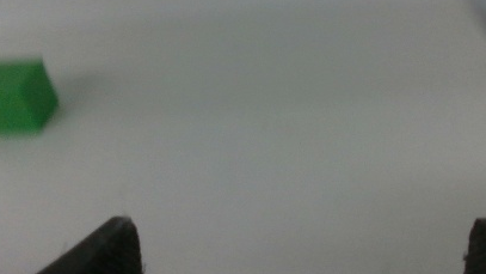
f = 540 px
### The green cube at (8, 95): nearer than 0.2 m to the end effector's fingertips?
no

